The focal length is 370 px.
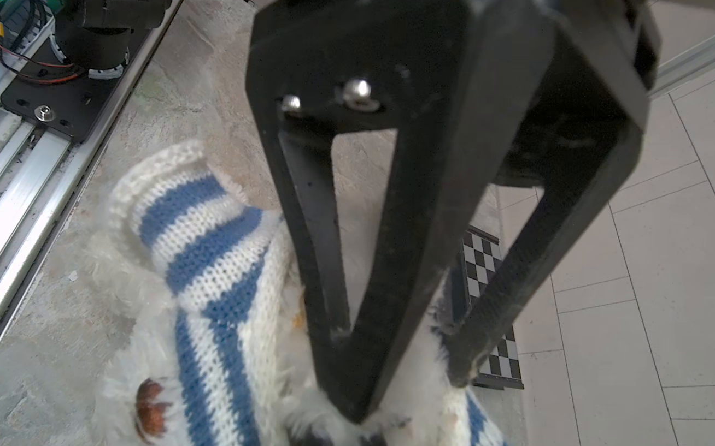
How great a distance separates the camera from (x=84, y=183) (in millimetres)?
345

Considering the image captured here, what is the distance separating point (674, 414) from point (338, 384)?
65.9 centimetres

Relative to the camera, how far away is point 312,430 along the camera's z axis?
0.273 feet

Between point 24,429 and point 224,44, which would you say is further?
point 224,44

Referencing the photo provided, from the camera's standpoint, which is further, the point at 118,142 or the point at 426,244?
the point at 118,142

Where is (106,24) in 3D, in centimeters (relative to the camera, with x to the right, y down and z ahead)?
(-21.9, -16.2, 30.5)

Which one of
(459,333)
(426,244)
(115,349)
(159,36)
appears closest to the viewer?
(426,244)

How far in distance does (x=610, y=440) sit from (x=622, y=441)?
0.050 ft

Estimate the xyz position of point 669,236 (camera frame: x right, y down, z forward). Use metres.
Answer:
(0.488, 0.019, 0.611)

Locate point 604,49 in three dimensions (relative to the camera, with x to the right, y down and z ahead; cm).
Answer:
(4.6, -3.0, 7.1)

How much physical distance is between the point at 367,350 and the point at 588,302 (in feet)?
2.346

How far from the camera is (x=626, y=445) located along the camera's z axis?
0.558 metres

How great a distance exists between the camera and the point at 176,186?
0.091 meters

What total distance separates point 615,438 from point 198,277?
0.700 meters

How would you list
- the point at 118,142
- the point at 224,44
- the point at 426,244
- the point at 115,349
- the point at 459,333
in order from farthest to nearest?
the point at 224,44 → the point at 118,142 → the point at 115,349 → the point at 459,333 → the point at 426,244

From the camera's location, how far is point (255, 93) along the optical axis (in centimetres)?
8.9

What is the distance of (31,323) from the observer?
0.288 metres

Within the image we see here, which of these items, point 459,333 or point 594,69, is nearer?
point 594,69

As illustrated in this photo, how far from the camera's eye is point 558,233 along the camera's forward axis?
0.317 feet

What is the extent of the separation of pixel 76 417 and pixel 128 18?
1.036 feet

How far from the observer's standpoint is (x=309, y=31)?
2.82 inches

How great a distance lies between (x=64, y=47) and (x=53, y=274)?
8.05 inches

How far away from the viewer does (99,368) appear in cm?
30.7
